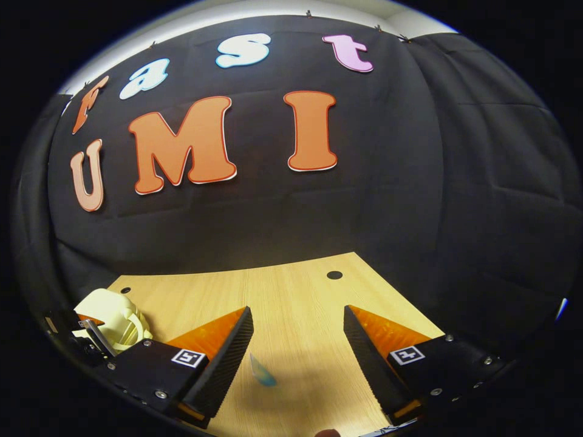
| camera-to-point (417, 281) distance | 27.0 inches |
| point (163, 334) depth value | 13.6 inches |
| larger camera distance point (237, 87) or point (419, 119) | Point (419, 119) |
| d(point (289, 212), point (417, 281)) | 25.8 inches |
